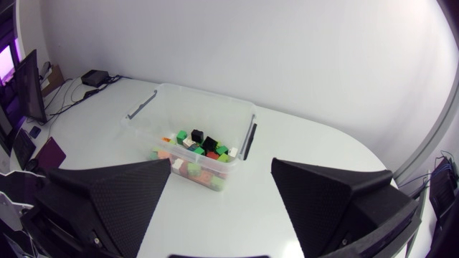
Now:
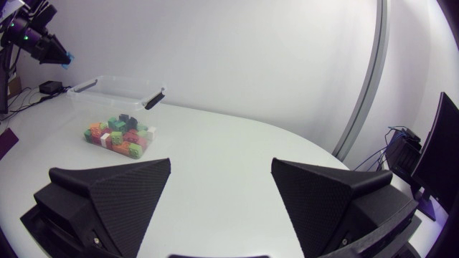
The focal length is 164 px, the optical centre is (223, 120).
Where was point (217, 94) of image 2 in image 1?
[299, 97]
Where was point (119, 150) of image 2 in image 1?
[198, 181]
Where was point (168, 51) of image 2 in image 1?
[242, 42]
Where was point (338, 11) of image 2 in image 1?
out of view
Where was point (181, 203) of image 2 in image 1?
[266, 242]
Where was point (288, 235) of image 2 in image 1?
out of view
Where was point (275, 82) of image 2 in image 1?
[360, 92]
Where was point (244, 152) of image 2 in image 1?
hidden
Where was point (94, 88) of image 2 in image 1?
[154, 102]
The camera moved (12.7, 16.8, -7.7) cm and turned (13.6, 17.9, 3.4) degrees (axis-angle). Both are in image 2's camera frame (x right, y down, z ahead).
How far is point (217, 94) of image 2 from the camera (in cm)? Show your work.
Match in image 1: (299, 97)
Lens distortion: too large to triangulate
Estimated depth: about 74.6 cm
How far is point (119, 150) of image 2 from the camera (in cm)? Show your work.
Match in image 1: (198, 181)
Lens distortion: too large to triangulate
Estimated depth: about 39.3 cm
